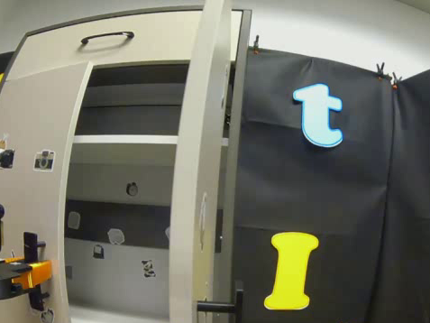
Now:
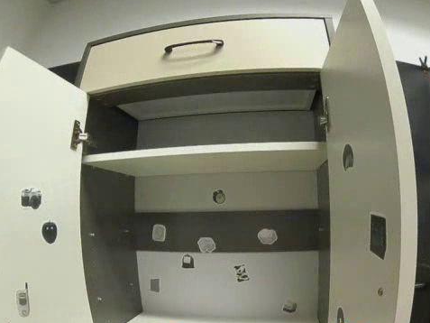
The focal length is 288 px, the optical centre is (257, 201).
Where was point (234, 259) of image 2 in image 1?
[142, 253]
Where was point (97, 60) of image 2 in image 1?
[27, 50]
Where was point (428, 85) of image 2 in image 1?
[381, 92]
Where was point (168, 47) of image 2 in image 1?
[84, 38]
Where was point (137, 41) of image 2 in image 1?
[65, 31]
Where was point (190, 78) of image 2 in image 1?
[99, 69]
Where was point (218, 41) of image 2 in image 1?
[129, 33]
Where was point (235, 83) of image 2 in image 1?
[142, 75]
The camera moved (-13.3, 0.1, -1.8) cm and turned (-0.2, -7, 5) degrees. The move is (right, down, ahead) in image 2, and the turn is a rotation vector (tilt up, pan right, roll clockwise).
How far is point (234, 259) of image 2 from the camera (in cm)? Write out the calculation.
Match in image 1: (142, 253)
Lens distortion: too large to triangulate
Estimated depth ≈ 71.0 cm
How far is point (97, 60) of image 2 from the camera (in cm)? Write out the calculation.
Match in image 1: (27, 50)
Lens distortion: too large to triangulate
Estimated depth ≈ 44.5 cm
